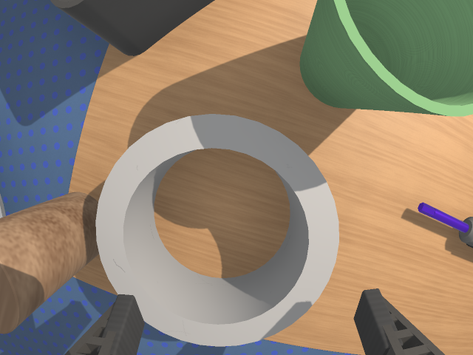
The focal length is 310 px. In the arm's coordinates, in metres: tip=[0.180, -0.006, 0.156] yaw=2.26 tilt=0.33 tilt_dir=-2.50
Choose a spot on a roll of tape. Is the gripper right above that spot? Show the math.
Roll of tape: pixel (191, 292)
Going straight down, the gripper lands at: (245, 247)
Error right in the picture ≈ -0.028 m
Error up in the picture ≈ -0.016 m
Picture right, in the arm's axes = (cos(yaw), sin(yaw)) = (cos(2.26), sin(2.26)) = (-0.636, 0.772)
Picture up, in the arm's axes = (-sin(yaw), cos(yaw)) = (-0.772, -0.636)
Move = error right × picture right + error up × picture up = -0.028 × (-0.636, 0.772) + (-0.016) × (-0.772, -0.636) = (0.030, -0.011) m
Target = tip + move = (0.180, -0.006) + (0.030, -0.011) = (0.210, -0.017) m
Length of the move = √(0.030² + (-0.011)²) = 0.032 m
Lined up (within 0.02 m)? 0.032 ≥ 0.02, so no
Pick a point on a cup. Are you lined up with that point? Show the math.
Cup: pixel (414, 50)
Going straight down, the gripper lands at: (245, 247)
Error right in the picture ≈ 0.079 m
Error up in the picture ≈ 0.102 m
Picture right, in the arm's axes = (cos(yaw), sin(yaw)) = (cos(2.26), sin(2.26)) = (-0.636, 0.772)
Picture up, in the arm's axes = (-sin(yaw), cos(yaw)) = (-0.772, -0.636)
Move = error right × picture right + error up × picture up = 0.079 × (-0.636, 0.772) + 0.102 × (-0.772, -0.636) = (-0.129, -0.004) m
Target = tip + move = (0.180, -0.006) + (-0.129, -0.004) = (0.051, -0.010) m
Length of the move = √((-0.129)² + (-0.004)²) = 0.129 m
Lined up (within 0.02 m)? 0.129 ≥ 0.02, so no
